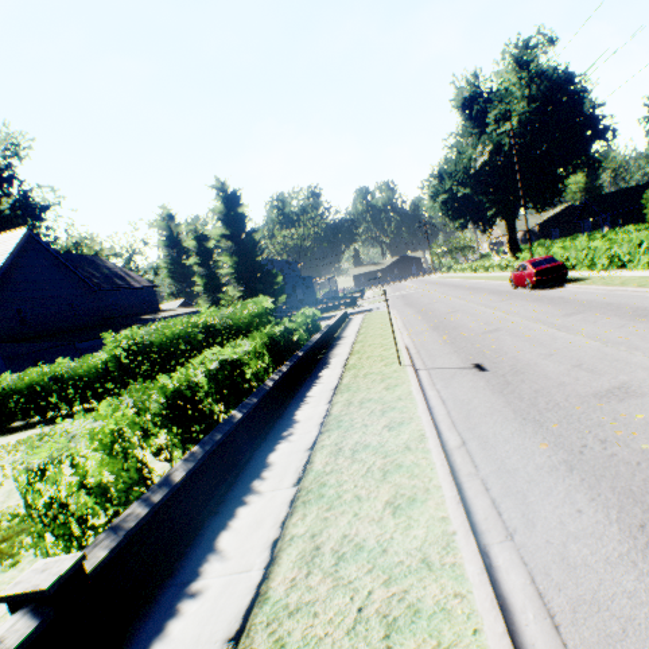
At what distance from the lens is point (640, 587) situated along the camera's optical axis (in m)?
3.02

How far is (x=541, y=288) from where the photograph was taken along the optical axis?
23.4 metres

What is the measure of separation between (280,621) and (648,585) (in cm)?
293

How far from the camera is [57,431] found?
5674 mm

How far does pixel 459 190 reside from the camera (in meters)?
49.8

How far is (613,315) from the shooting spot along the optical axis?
12426mm

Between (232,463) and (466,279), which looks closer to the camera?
(232,463)

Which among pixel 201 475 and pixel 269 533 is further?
pixel 201 475

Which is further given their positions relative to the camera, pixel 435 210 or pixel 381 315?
pixel 435 210

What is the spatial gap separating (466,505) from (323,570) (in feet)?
5.87

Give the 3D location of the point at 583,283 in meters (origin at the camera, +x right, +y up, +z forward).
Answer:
(12.69, 1.96, 20.54)

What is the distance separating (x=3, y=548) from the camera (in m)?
3.06

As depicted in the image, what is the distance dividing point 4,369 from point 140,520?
93.0ft

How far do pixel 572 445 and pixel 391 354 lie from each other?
8.85 m

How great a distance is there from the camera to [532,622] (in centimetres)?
297

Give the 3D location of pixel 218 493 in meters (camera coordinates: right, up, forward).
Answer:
(-1.59, -2.58, 6.46)

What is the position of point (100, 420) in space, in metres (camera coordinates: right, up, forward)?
(-2.76, -1.21, 5.42)

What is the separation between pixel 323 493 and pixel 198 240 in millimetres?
62458

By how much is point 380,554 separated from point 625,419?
417 cm

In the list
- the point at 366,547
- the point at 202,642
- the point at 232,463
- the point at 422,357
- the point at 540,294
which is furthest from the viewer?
the point at 540,294

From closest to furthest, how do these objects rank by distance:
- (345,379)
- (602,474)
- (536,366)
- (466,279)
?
1. (602,474)
2. (536,366)
3. (345,379)
4. (466,279)

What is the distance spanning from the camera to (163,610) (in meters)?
4.05

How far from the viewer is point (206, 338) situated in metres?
17.8
